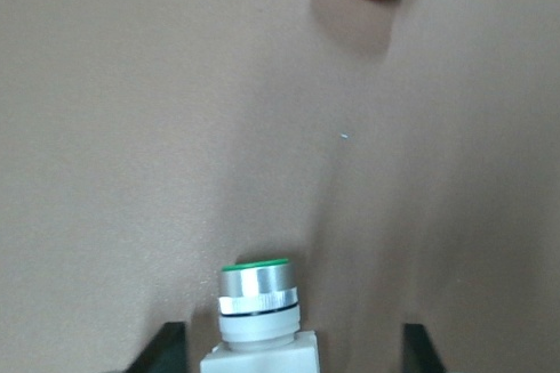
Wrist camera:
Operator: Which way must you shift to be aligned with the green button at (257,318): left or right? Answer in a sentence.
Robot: Relative to my fingers, the green button at (257,318) is on my left.
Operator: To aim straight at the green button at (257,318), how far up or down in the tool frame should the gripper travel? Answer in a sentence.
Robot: The vertical component of the green button at (257,318)'s offset from the gripper axis, in the wrist image, is 1.6 cm up.
